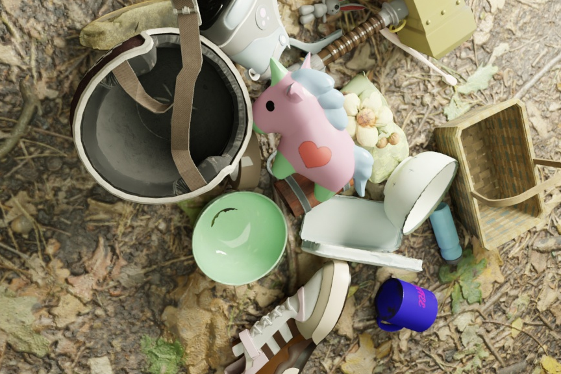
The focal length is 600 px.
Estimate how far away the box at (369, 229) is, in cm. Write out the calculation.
Endpoints: (301, 242), (422, 262)
Actual size: about 20.9 cm
Apparent size = sqrt((422 - 301)^2 + (262 - 242)^2) = 123 px
Distance = focal length * actual size / apparent size = 600 * 20.9 / 123 = 102.0 cm
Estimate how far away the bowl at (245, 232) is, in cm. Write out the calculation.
Endpoints: (191, 238), (287, 238)
Actual size: about 15.0 cm
Apparent size = 287 - 191 = 96 px
Distance = focal length * actual size / apparent size = 600 * 15.0 / 96 = 93.8 cm
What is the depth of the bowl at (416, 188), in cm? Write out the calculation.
Endpoints: (448, 155), (393, 225)
Actual size: about 15.1 cm
Apparent size = sqrt((448 - 393)^2 + (225 - 155)^2) = 89 px
Distance = focal length * actual size / apparent size = 600 * 15.1 / 89 = 101.8 cm
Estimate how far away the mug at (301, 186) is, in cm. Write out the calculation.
Endpoints: (268, 157), (313, 207)
Actual size: about 11.0 cm
Apparent size = sqrt((313 - 268)^2 + (207 - 157)^2) = 67 px
Distance = focal length * actual size / apparent size = 600 * 11.0 / 67 = 98.5 cm
